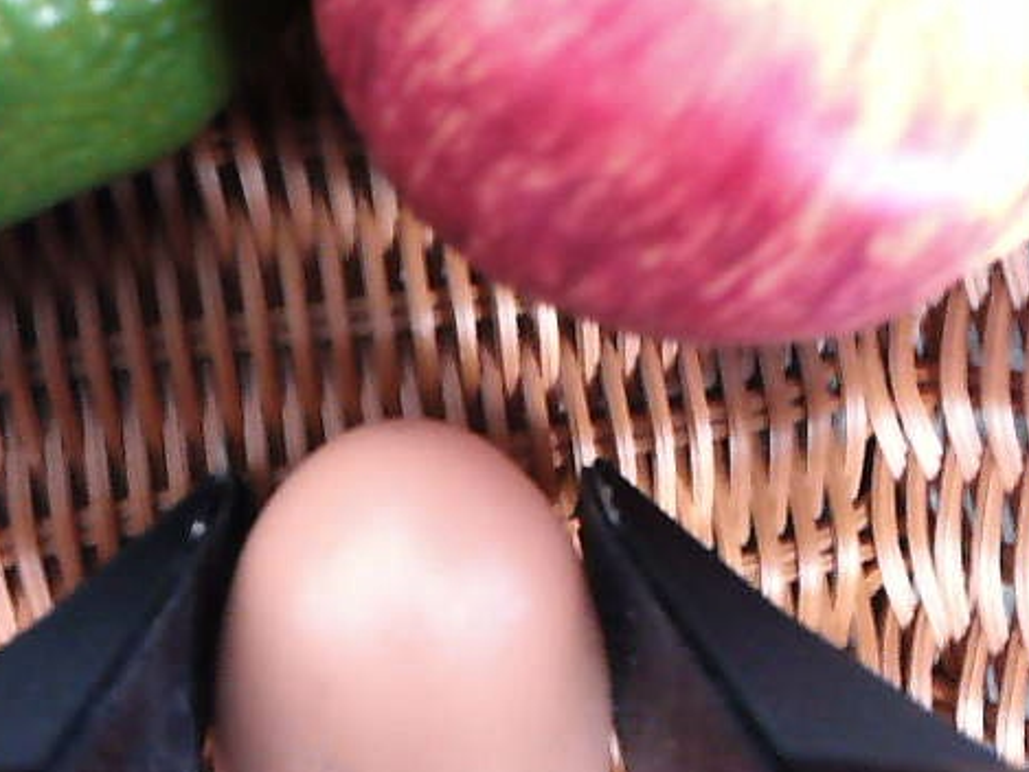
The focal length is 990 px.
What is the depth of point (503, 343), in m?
0.13
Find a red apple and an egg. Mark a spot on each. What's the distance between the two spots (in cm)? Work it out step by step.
Red apple: at (705, 25), depth ≈ 5.6 cm
Egg: at (413, 639), depth ≈ 9.5 cm
Gap across the image ≈ 5.2 cm
Depth gap = 9.5 - 5.6 = 3.9 cm
Distance = √(gap across the image² + depth gap²) = √(5.2² + 3.9²) = 6.5 cm
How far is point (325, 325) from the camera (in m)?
0.13
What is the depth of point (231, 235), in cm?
12.7
